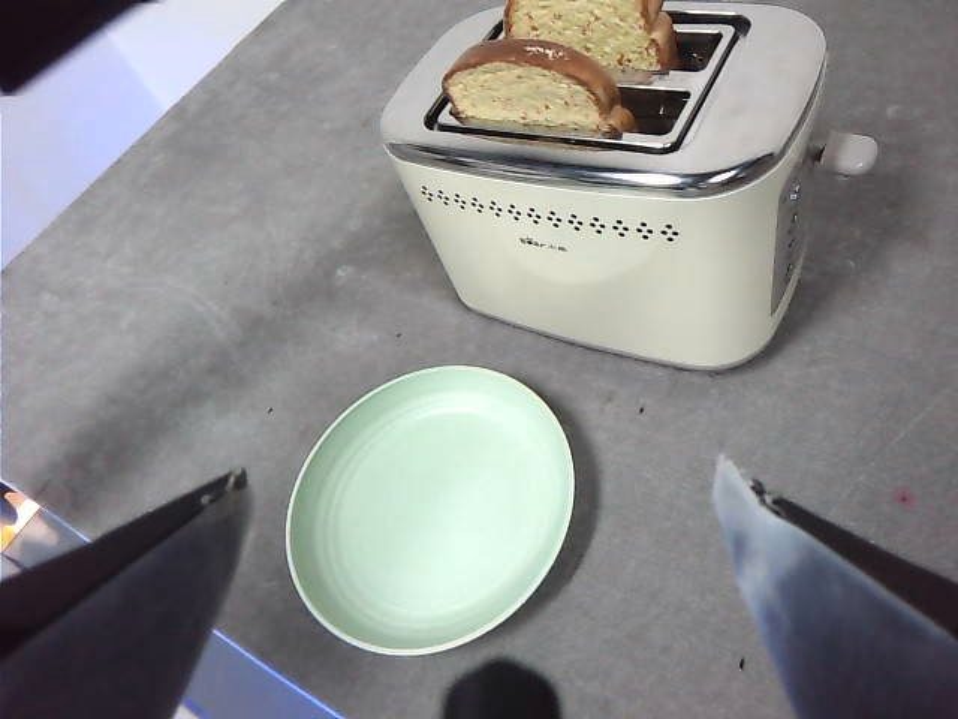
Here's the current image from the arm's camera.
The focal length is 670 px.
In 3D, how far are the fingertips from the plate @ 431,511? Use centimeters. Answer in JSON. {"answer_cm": 33.6}
